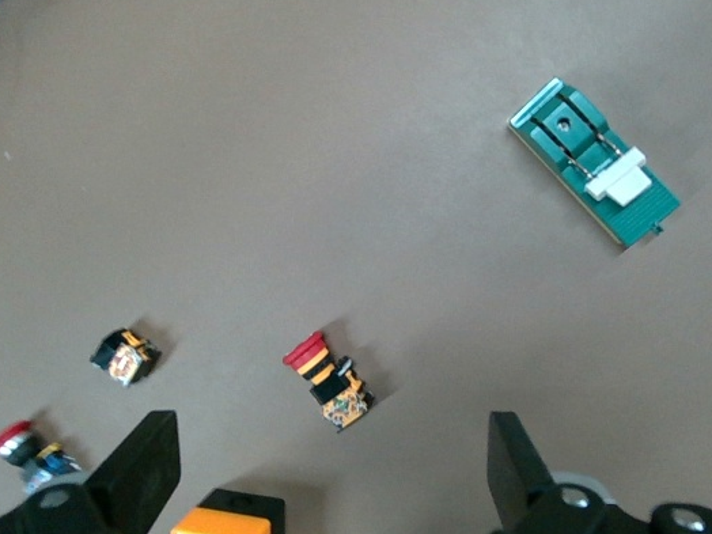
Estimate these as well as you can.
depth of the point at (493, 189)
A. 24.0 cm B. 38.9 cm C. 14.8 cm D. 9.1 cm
B. 38.9 cm
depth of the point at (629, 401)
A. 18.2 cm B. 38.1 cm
B. 38.1 cm
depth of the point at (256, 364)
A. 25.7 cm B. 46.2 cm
B. 46.2 cm
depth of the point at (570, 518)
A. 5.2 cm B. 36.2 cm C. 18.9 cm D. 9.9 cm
D. 9.9 cm
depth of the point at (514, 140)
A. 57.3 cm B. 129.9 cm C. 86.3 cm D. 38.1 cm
D. 38.1 cm
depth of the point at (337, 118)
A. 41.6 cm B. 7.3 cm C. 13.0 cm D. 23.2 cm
A. 41.6 cm
